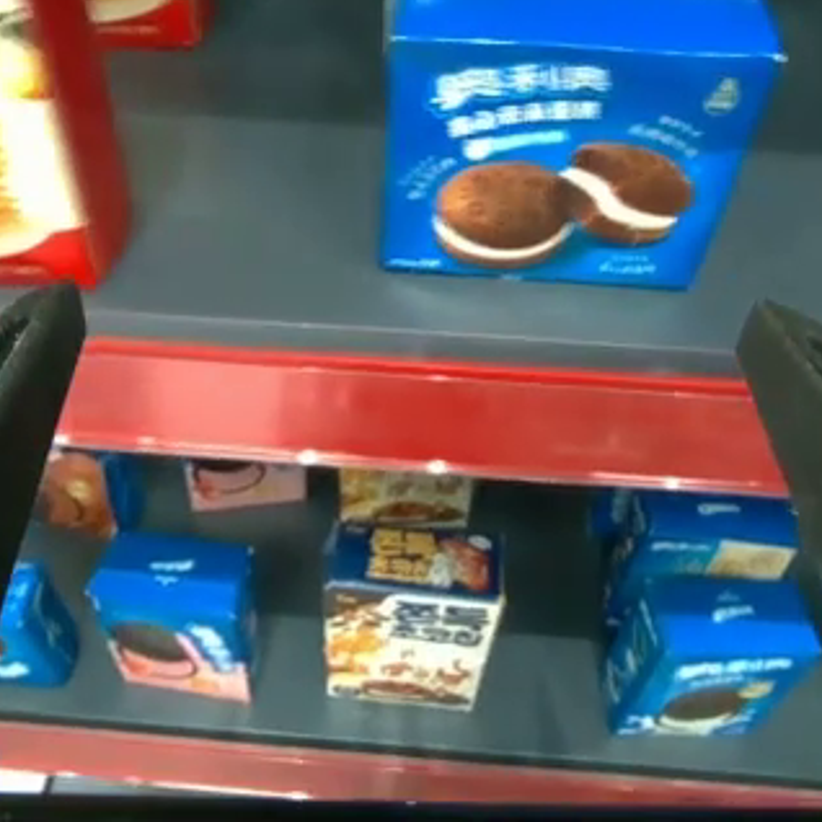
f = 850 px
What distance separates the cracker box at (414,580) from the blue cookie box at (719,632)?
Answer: 18.7 cm.
